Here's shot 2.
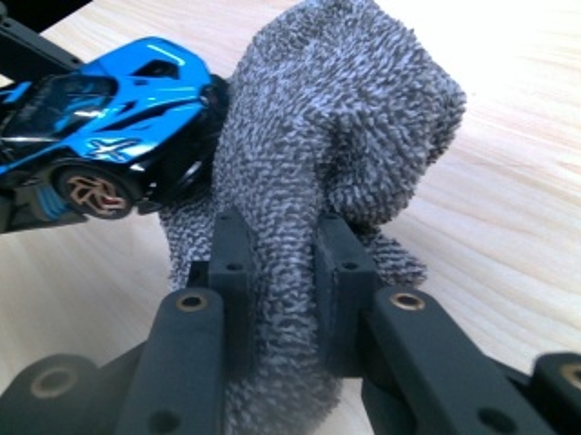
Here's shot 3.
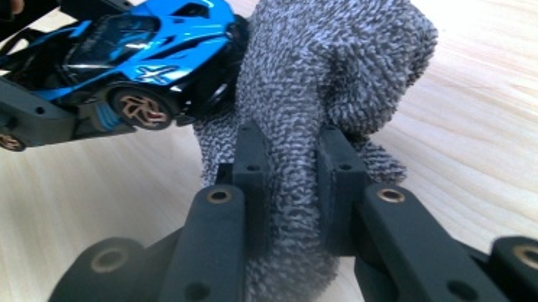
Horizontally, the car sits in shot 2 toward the left.
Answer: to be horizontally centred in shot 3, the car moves right.
